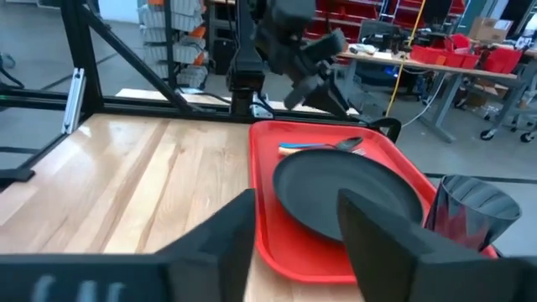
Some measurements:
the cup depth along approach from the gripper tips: 168 mm
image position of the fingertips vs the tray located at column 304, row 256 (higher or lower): Higher
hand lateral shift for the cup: Right by 224 mm
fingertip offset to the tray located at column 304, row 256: Right by 36 mm, down by 197 mm and forward by 188 mm
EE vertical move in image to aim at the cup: Down
